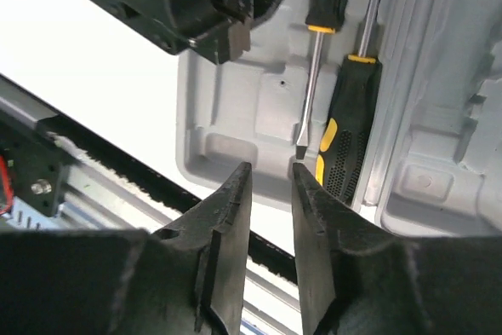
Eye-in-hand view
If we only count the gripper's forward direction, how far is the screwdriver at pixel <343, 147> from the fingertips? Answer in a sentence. The forward offset of the screwdriver at pixel <343, 147> from the gripper's fingertips along the gripper's axis is 2.4 cm.
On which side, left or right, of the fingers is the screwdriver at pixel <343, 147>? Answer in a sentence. To center on the screwdriver at pixel <343, 147>, the arm must translate right.
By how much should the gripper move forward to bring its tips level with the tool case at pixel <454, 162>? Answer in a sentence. The approach-axis offset between the TCP and the tool case at pixel <454, 162> is 1.8 cm.
